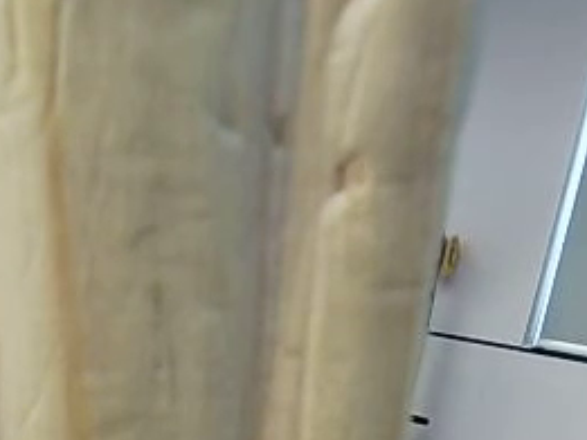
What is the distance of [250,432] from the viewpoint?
0.057 meters

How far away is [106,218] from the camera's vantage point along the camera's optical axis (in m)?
0.054

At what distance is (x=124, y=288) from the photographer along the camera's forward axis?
0.055m

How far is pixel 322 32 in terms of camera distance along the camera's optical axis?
0.185 ft

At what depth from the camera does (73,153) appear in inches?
2.09

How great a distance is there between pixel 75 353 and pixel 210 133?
2.1 centimetres

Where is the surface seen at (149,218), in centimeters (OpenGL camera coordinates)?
(-1.1, 0.0, -5.5)

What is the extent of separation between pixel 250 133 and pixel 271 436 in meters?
0.025

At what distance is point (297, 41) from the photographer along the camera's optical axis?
0.056 metres

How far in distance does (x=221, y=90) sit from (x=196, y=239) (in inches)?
0.44

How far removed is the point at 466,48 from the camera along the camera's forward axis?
6.2 cm

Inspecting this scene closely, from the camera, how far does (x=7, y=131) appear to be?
52mm

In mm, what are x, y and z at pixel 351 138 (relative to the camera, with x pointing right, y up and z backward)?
(4, 6, -58)

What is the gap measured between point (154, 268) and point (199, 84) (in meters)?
0.014

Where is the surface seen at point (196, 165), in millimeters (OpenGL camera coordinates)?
(-8, 4, -56)

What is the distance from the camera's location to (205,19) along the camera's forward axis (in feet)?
0.179

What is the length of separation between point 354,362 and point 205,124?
0.076 ft
